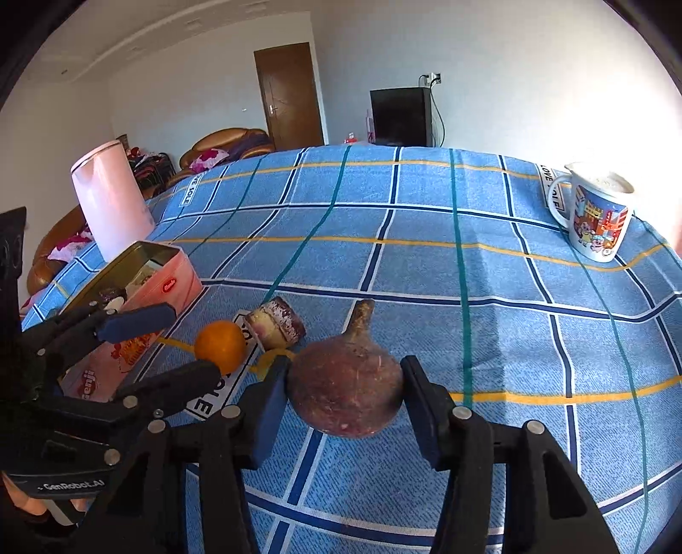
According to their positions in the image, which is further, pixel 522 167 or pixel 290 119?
pixel 290 119

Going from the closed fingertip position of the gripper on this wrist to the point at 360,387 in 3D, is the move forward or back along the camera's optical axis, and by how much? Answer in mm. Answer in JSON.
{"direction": "back", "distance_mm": 40}

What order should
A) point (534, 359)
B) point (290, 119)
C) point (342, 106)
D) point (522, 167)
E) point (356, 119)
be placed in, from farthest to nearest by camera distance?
point (290, 119) > point (342, 106) > point (356, 119) > point (522, 167) > point (534, 359)

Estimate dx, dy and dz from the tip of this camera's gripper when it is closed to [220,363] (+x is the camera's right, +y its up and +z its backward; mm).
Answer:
(-80, -8, -20)

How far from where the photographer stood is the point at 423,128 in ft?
4.167

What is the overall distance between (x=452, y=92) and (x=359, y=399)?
1673 millimetres

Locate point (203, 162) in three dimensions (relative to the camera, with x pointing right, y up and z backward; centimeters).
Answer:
(-185.4, 173.7, -278.3)

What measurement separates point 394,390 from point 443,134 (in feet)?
5.634

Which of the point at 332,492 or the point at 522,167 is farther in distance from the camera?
the point at 522,167

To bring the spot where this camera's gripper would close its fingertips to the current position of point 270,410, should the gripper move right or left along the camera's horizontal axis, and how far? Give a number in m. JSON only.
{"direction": "left", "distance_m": 0.026}

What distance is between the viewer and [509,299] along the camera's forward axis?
17.5cm

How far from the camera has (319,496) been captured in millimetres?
101

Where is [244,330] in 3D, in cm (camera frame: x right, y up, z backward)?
(-7.7, -2.8, -19.1)

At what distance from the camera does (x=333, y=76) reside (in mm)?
2631

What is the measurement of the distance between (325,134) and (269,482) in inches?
186.22

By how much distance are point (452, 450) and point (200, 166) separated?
3742mm

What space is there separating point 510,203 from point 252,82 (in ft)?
14.495

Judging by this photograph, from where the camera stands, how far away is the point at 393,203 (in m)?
0.312

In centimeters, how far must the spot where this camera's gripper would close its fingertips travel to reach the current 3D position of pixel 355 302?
7.7

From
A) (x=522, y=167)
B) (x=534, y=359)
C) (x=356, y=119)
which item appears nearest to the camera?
(x=534, y=359)

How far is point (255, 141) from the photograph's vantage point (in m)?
2.996

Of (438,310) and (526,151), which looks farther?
(526,151)

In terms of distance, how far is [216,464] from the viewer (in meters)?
0.051

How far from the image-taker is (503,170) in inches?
11.30

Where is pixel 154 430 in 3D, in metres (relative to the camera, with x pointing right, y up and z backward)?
(-0.060, -0.043, -0.058)

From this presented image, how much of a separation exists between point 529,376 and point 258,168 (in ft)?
1.496

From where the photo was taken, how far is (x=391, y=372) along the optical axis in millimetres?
96
